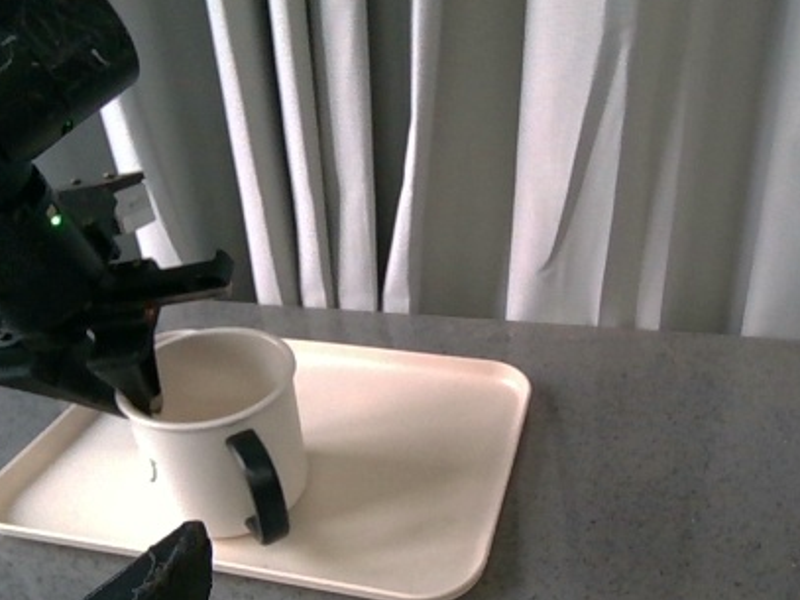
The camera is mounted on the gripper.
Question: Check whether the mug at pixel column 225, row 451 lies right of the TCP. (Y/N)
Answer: N

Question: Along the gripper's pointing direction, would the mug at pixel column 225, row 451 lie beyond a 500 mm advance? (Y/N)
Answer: N

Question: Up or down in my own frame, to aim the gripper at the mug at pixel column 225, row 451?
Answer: down

